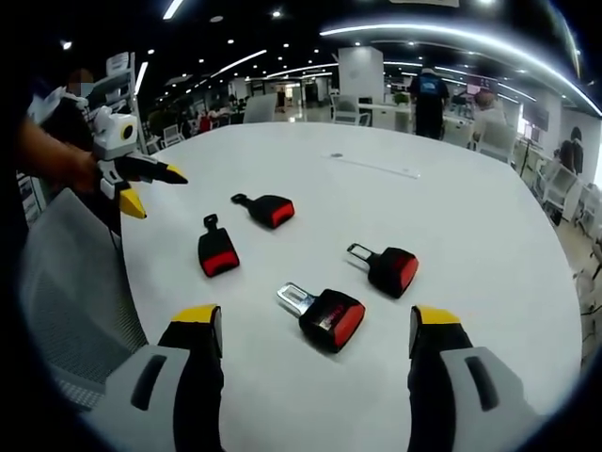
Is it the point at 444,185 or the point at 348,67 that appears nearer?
the point at 444,185

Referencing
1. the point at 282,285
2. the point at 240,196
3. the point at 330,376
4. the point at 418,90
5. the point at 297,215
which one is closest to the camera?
the point at 330,376

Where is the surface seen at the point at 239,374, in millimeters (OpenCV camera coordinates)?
(-62, 140, 139)

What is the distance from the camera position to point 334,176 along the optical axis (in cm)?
47.2

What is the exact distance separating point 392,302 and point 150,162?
406 mm

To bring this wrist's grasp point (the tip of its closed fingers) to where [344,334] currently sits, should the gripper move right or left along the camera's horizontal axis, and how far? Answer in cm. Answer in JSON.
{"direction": "right", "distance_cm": 3.0}

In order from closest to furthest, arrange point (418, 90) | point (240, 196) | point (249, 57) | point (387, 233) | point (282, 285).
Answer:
point (282, 285) < point (387, 233) < point (240, 196) < point (418, 90) < point (249, 57)

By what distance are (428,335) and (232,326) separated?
7.54 inches

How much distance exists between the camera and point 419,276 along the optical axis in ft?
0.703

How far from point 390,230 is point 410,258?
3.65 inches

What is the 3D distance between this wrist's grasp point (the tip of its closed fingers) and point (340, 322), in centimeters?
4.7

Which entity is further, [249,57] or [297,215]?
[249,57]

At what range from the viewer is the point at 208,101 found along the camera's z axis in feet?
17.261

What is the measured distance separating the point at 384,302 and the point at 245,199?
0.320m

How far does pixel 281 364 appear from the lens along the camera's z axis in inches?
5.84

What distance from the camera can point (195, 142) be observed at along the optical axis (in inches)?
52.92

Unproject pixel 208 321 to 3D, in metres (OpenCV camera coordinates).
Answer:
(-0.039, 0.039, 0.066)

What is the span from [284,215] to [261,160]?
1.272 feet

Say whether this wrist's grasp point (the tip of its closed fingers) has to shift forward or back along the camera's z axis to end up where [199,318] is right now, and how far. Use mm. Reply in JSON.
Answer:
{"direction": "back", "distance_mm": 59}

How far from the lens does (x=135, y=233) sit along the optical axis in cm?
35.1

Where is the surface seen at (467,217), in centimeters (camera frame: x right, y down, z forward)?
(32.0, -1.3, 29.8)

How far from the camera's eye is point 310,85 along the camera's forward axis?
5367 millimetres

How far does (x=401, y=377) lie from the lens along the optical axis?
4.84 inches

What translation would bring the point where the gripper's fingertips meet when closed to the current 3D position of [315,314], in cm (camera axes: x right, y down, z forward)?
(0.5, 2.0, 4.2)

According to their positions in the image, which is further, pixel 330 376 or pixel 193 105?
pixel 193 105

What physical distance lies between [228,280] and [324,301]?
13.2cm

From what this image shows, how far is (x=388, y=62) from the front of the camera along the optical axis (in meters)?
4.030
